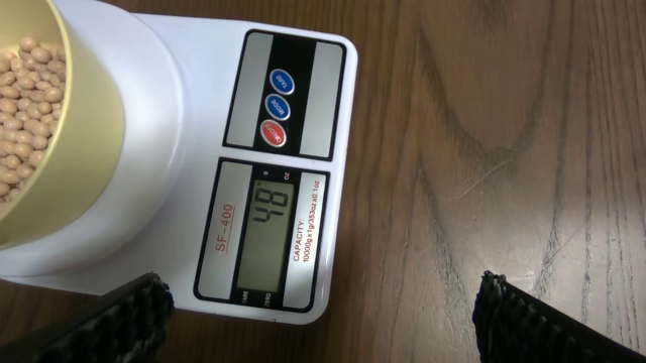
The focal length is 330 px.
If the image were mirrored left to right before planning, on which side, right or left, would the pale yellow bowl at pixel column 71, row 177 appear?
right
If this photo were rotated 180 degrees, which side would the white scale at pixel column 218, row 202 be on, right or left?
right
